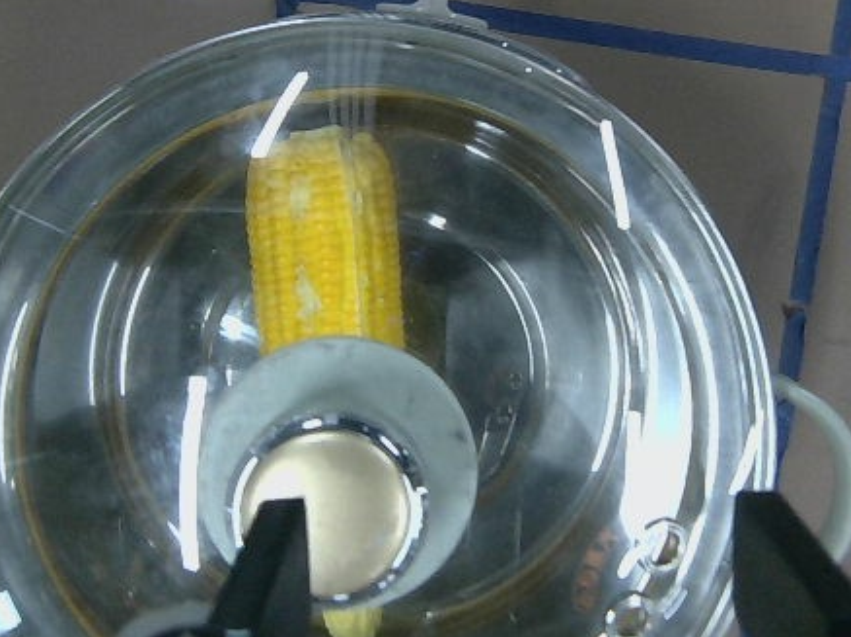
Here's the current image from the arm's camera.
From the hand camera's perspective, the corn is offset from the gripper centerline by 3.0 cm up.
Along where the gripper points, the separation between its tips and the corn is 13.5 cm.
Relative to the gripper, the corn is on the left.
